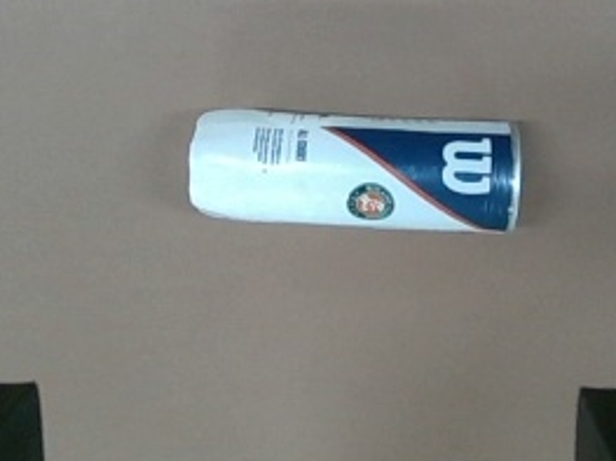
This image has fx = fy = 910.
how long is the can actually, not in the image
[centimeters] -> 21.0 centimeters
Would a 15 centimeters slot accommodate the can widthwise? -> Yes
